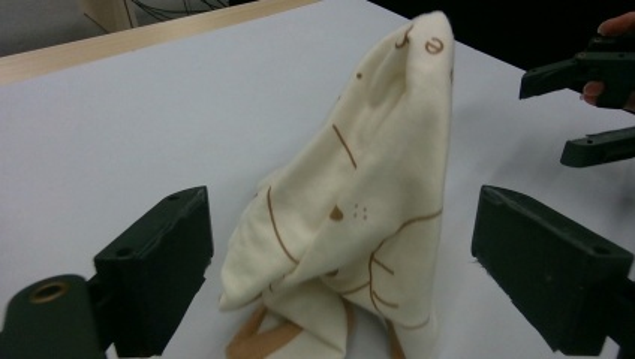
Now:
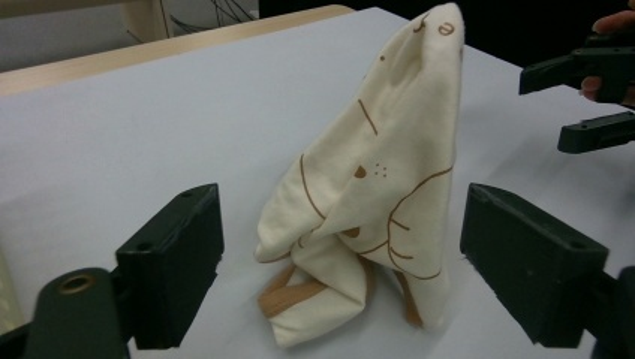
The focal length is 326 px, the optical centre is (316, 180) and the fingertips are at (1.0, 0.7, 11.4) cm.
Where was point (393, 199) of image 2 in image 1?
[374, 240]
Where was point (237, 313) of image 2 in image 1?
out of view
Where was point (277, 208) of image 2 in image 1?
[243, 251]
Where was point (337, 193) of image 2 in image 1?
[311, 234]
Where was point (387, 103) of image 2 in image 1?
[366, 128]
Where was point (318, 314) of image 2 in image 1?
out of view
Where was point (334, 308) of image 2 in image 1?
[311, 355]
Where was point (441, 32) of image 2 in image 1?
[428, 49]
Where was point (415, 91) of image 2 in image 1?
[399, 123]
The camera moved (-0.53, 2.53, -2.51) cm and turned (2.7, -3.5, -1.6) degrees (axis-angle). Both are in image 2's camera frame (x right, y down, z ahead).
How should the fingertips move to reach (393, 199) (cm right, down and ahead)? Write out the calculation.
Match in image 1: (374, 240)
Lens distortion: small
Without the rotation = (374, 240) rotated by (-2.7, 3.5, 1.6) degrees = (394, 259)
Parallax in y = 259 - 199 = 60 px
Pixels from centre = 259 - 180 = 79 px
Depth = (focal length * move down - pixels from centre * move ahead) / parallax = (326 * 2.53 - 79 * (-2.51)) / 60 = (824.78 - (-198.29)) / 60 = 1023.07 / 60 = 17.1 cm
Right of the camera = (x - centre x) * depth / focal length = (393 - 316) * 17.1 / 326 = 4.0 cm
Down from the camera = (y - centre y) * depth / focal length = (199 - 180) * 17.1 / 326 = 1.0 cm
From the fingertips = (right, down, depth) - fingertips = (4.0, 1.0, 17.1) - (1.0, 0.7, 11.4) = (3.0, 0.3, 5.7) cm
Would the fingertips close on that exact spot? no
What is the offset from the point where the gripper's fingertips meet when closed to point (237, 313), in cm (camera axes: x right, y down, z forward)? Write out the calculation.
Match in image 1: out of view, so can't triangulate
Estimated depth ~ 19.5 cm
Right of the camera = (x - centre x) * depth / focal length = (237 - 316) * 19.5 / 326 = -4.7 cm
Down from the camera = (y - centre y) * depth / focal length = (313 - 180) * 19.5 / 326 = 8.0 cm
From the fingertips = (right, down, depth) - fingertips = (-4.7, 8.0, 19.5) - (1.0, 0.7, 11.4) = (-5.7, 7.3, 8.1) cm
Would the fingertips close on that exact spot? no
